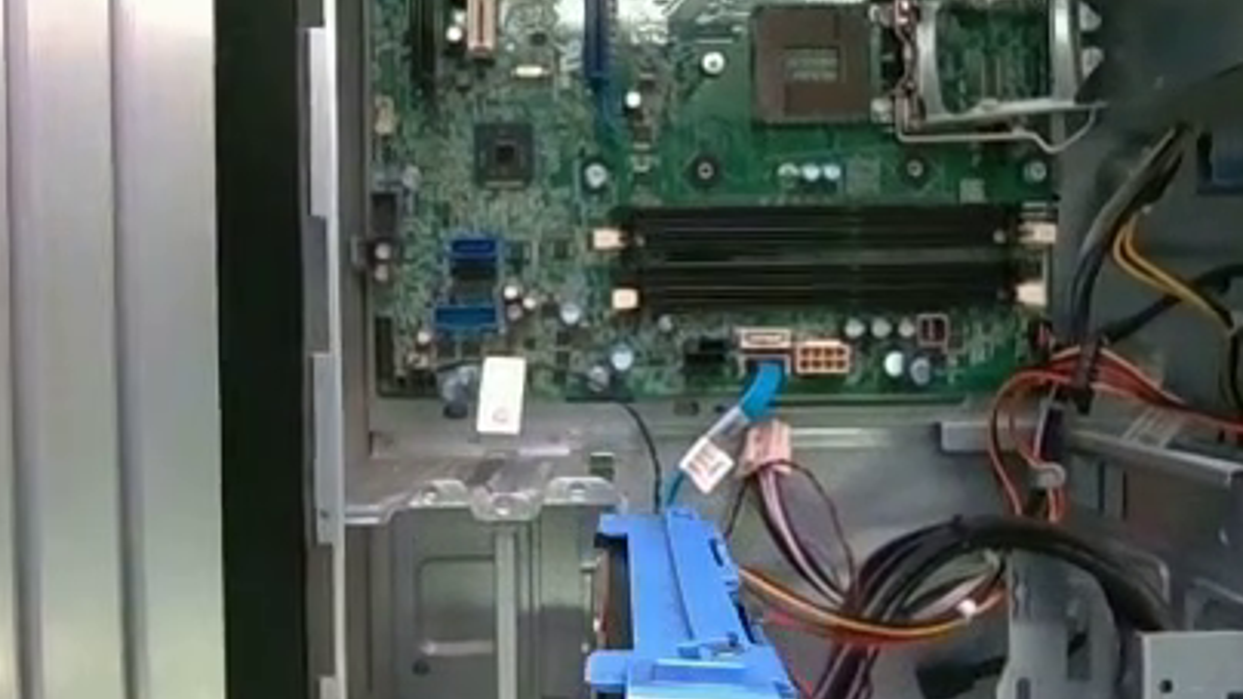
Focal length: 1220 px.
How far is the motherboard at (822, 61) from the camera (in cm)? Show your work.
Physical size ~ 24.4 cm
Edge pixels: (371, 59), (1073, 63)
Size in pixels = sqrt((1073 - 371)**2 + (63 - 59)**2) = 702 px
Depth = focal length * physical size / size in pixels = 1220 * 24.4 / 702 = 42.4 cm
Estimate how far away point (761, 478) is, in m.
0.43
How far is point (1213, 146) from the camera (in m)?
0.45
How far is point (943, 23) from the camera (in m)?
0.43
